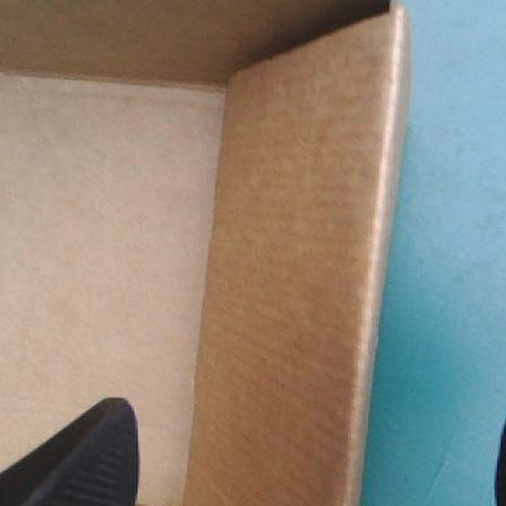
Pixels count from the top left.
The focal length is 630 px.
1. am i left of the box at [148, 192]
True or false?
False.
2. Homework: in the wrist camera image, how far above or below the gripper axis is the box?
Up by 1.2 cm.
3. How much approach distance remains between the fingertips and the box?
16.1 cm.
